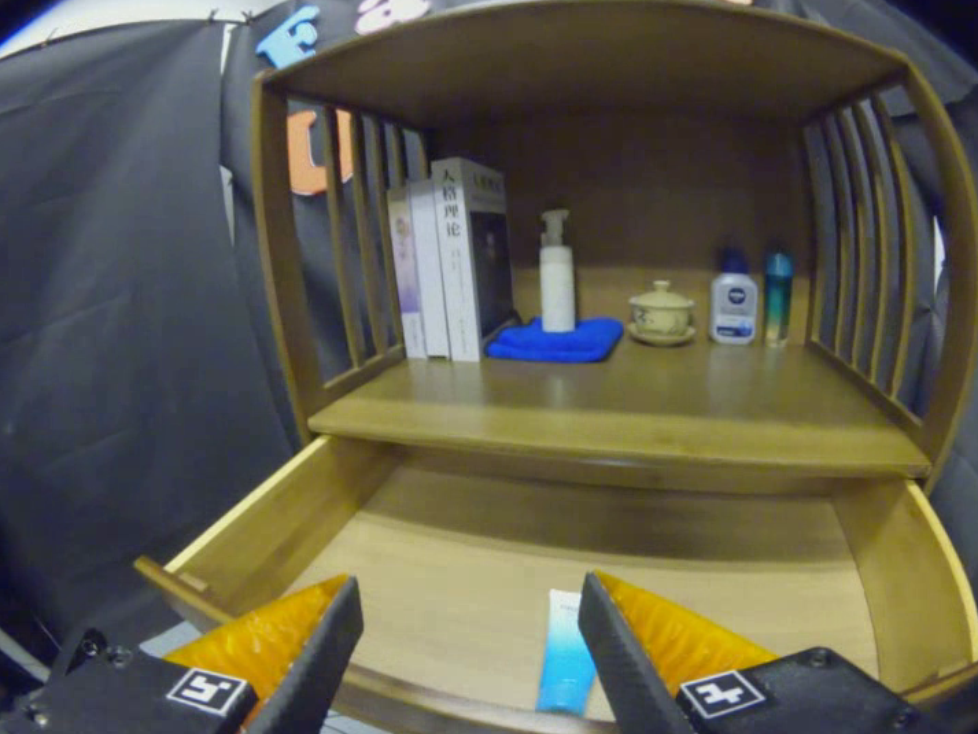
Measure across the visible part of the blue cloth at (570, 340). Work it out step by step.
True size ≈ 14.4 cm
Edges: (493, 340), (617, 340)
Size in pixels = 617 - 493 = 124 px
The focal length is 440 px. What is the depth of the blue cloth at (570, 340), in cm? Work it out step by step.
Distance from the camera = focal length · true size / size in pixels = 440 · 14.4 / 124 = 51.1 cm
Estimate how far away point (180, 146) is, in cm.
75.0
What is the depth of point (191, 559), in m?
0.234
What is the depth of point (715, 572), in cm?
29.1
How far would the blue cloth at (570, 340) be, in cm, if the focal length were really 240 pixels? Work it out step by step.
Distance from the camera = focal length · true size / size in pixels = 240 · 14.4 / 124 = 27.9 cm
